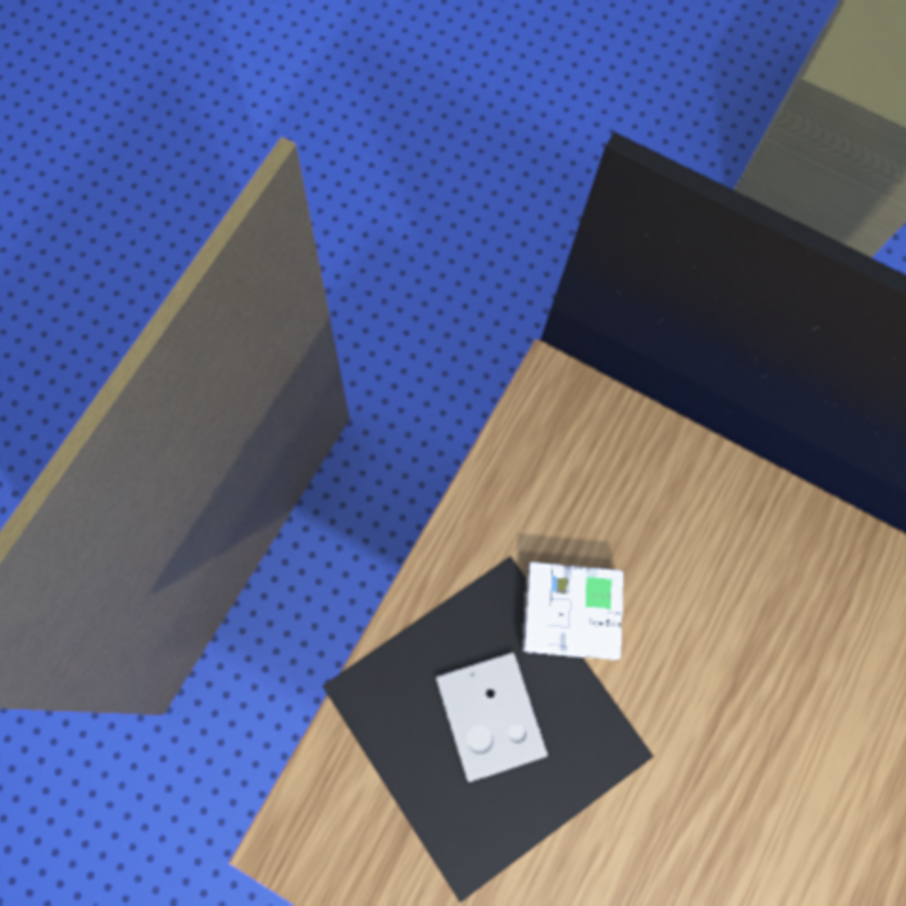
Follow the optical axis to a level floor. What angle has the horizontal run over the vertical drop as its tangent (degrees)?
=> 16
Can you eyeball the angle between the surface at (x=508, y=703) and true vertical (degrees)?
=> 90
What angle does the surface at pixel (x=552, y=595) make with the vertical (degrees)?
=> 90
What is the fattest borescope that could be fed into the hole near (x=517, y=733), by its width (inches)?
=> 0.8
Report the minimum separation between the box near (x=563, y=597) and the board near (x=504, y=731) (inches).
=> 0.4
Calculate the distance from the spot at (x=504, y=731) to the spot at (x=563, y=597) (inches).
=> 6.3
